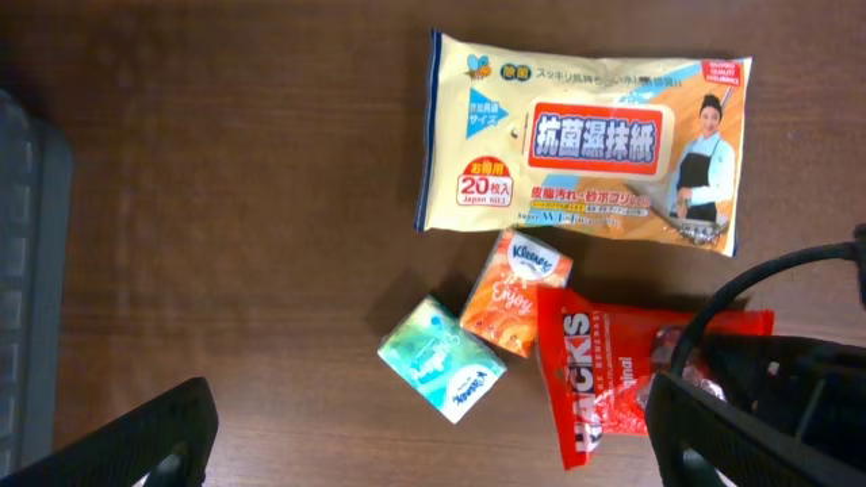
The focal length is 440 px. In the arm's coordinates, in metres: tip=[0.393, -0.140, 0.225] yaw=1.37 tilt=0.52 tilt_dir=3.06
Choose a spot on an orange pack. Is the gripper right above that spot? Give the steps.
Orange pack: at (528, 265)
Where the gripper would land: (452, 311)
Gap right in the image ≈ 0.051 m
Gap up in the image ≈ 0.032 m
Image right, in the arm's axes = (cos(yaw), sin(yaw)) = (cos(1.37), sin(1.37)) = (0.199, 0.980)
Image up, in the arm's axes = (-sin(yaw), cos(yaw)) = (-0.980, 0.199)
Move = gap right · image right + gap up · image up = 0.051 · (0.199, 0.980) + 0.032 · (-0.980, 0.199) = (-0.021, 0.056) m
Goal = tip + move = (0.393, -0.140) + (-0.021, 0.056) = (0.372, -0.084) m
Distance to move = √((-0.021)² + 0.056²) = 0.060 m
Lined up (within 0.02 m)? 0.060 ≥ 0.02, so no
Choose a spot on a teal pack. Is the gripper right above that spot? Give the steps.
Teal pack: at (440, 359)
Where the gripper would land: (452, 311)
Gap right in the image ≈ -0.008 m
Gap up in the image ≈ -0.031 m
Image right, in the arm's axes = (cos(yaw), sin(yaw)) = (cos(1.37), sin(1.37)) = (0.199, 0.980)
Image up, in the arm's axes = (-sin(yaw), cos(yaw)) = (-0.980, 0.199)
Move = gap right · image right + gap up · image up = -0.008 · (0.199, 0.980) + (-0.031) · (-0.980, 0.199) = (0.029, -0.014) m
Goal = tip + move = (0.393, -0.140) + (0.029, -0.014) = (0.422, -0.154) m
Distance to move = √(0.029² + (-0.014)²) = 0.032 m
Lined up (within 0.02 m)? 0.032 ≥ 0.02, so no
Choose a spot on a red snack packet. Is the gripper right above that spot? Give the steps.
Red snack packet: at (602, 340)
Where the gripper would land: (452, 311)
Gap right in the image ≈ 0.095 m
Gap up in the image ≈ -0.015 m
Image right, in the arm's axes = (cos(yaw), sin(yaw)) = (cos(1.37), sin(1.37)) = (0.199, 0.980)
Image up, in the arm's axes = (-sin(yaw), cos(yaw)) = (-0.980, 0.199)
Move = gap right · image right + gap up · image up = 0.095 · (0.199, 0.980) + (-0.015) · (-0.980, 0.199) = (0.034, 0.090) m
Goal = tip + move = (0.393, -0.140) + (0.034, 0.090) = (0.427, -0.050) m
Distance to move = √(0.034² + 0.090²) = 0.096 m
Lined up (within 0.02 m)? 0.096 ≥ 0.02, so no
